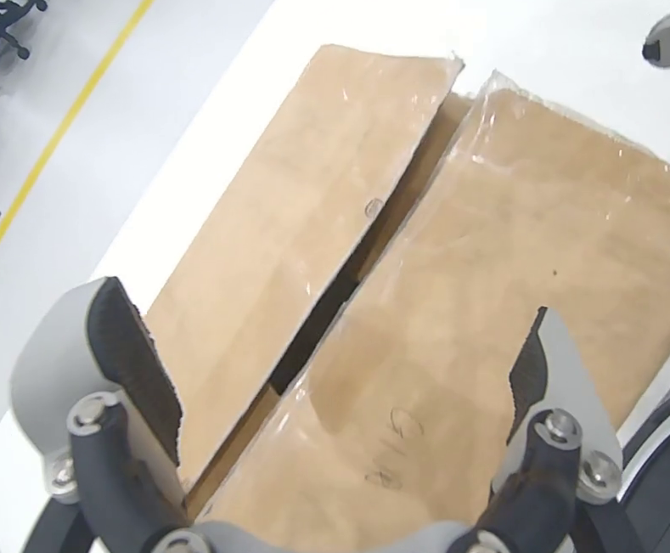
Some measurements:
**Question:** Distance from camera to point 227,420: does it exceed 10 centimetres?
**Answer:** yes

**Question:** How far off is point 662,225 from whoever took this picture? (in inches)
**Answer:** It's 6.5 inches away.

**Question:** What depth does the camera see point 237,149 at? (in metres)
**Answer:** Looks like 0.507 metres.

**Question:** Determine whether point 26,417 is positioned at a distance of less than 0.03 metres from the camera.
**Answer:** no

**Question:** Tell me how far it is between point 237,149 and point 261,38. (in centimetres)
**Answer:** 16.3 centimetres or so.

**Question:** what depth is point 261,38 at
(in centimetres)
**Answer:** Roughly 53.9 centimetres.

